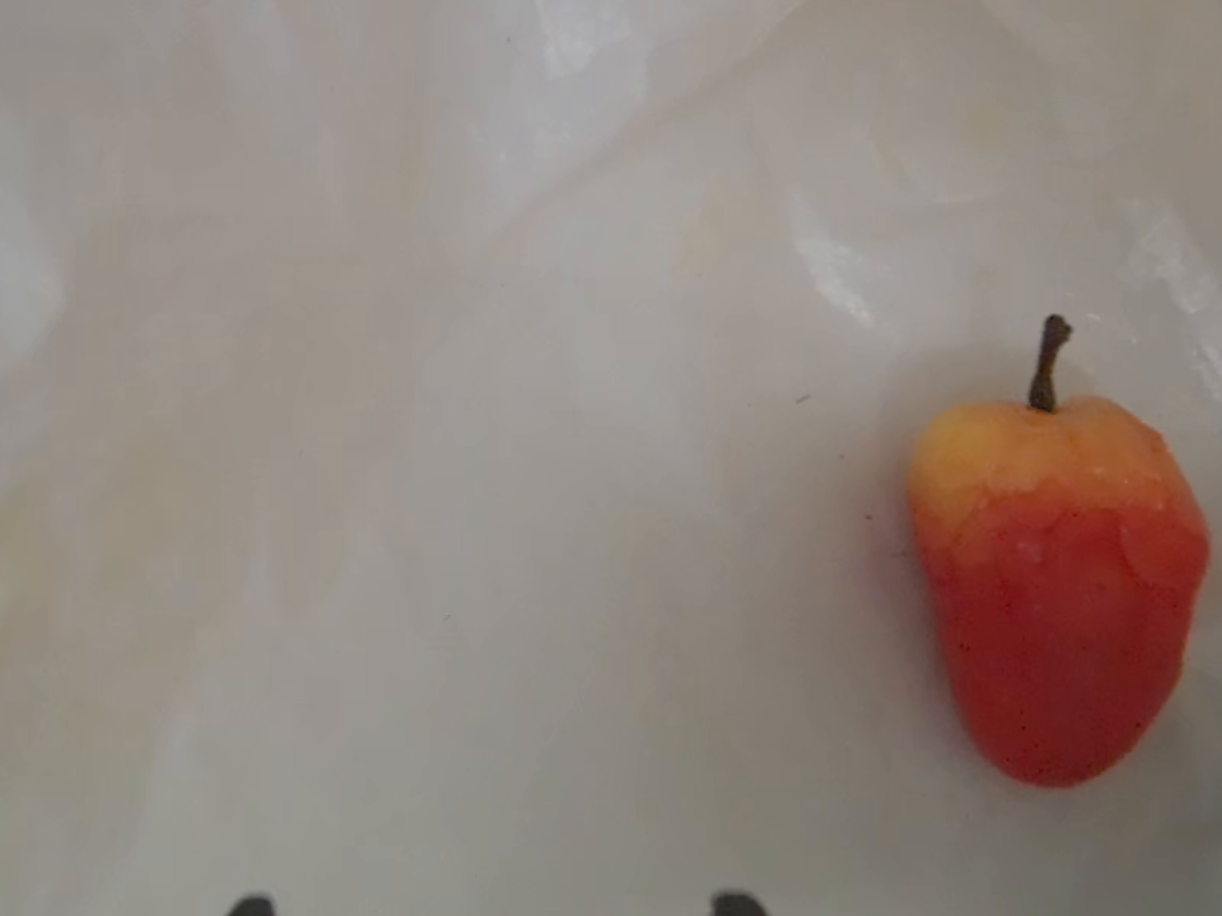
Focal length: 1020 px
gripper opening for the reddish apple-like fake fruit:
56 mm
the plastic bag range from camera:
219 mm
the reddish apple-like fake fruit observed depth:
190 mm
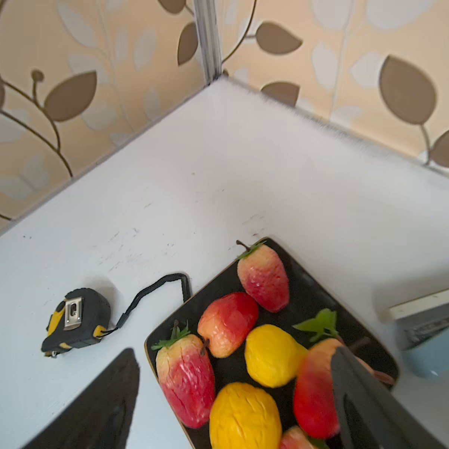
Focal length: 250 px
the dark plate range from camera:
303 mm
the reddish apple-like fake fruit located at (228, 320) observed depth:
262 mm
